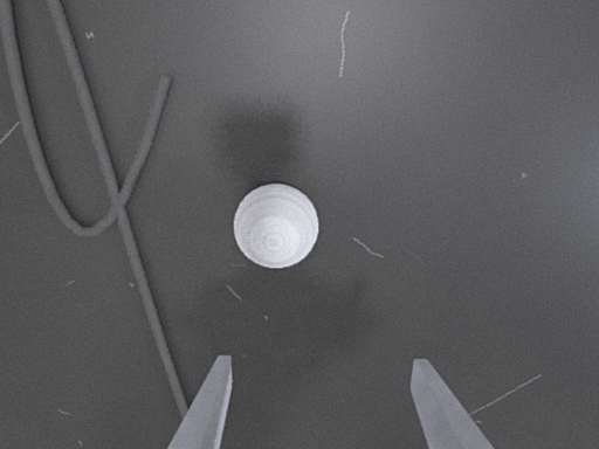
In the gripper's forward direction, the gap from the tips to the ball near 275,226 measures 0.050 m.
Relative to the end effector, the spot at pixel 579,159 falls on the right.
Relative to where the jaws point in the wrist view, the ball near 275,226 is 0.038 m up.
For the fingertips to be even with the spot at pixel 579,159, the arm must advance 0.092 m.
Before approaching the spot at pixel 89,150, the arm must first move 0.120 m to the left and 0.067 m up.
Horizontally, the ball near 275,226 is offset from the gripper to the left.
For the jaws to reach the spot at pixel 118,156, they need to travel 0.105 m to the left, 0.064 m up and 0.090 m forward.
The axial distance from the jaws to the spot at pixel 89,150 is 0.089 m.
